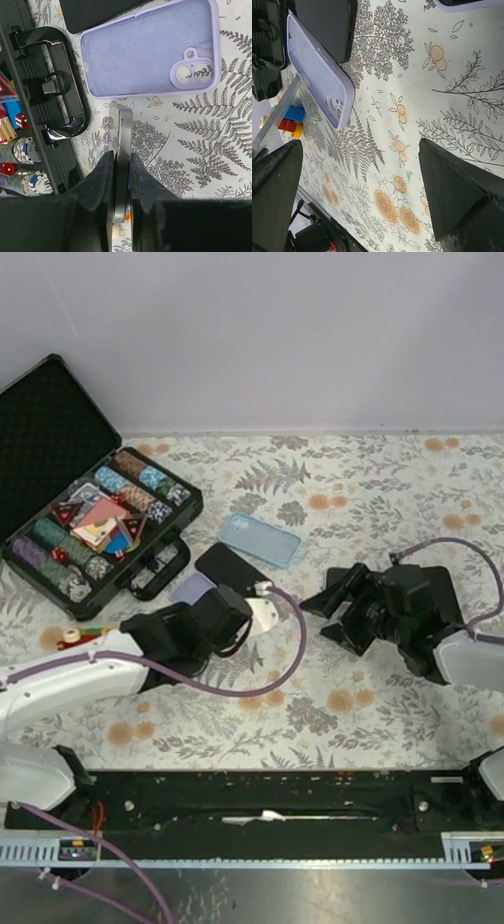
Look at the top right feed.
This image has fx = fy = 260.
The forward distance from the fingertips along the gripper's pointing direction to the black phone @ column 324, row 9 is 15.1 cm.
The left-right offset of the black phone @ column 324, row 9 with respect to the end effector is 3.5 cm to the left.
